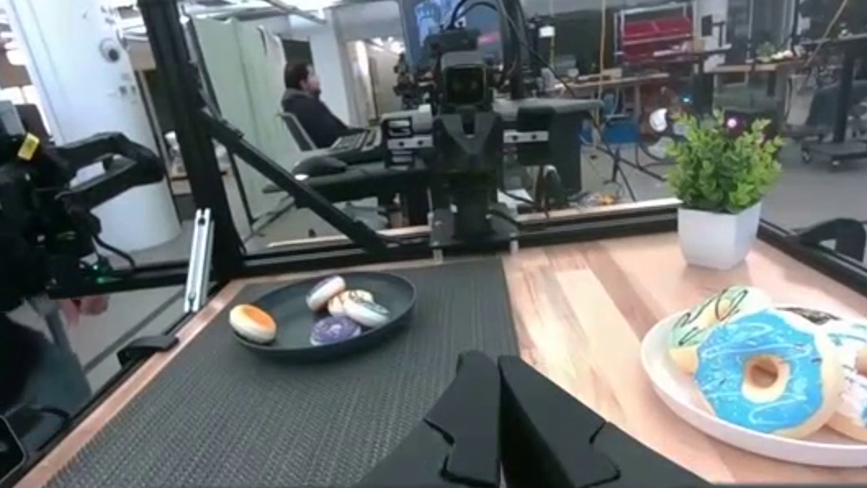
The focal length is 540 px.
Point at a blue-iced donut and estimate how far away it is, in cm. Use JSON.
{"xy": [768, 377], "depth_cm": 32.8}
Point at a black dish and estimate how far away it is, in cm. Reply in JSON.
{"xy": [282, 303], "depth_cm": 61.5}
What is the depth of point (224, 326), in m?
0.60
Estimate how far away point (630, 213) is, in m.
0.75
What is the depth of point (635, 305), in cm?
53.6
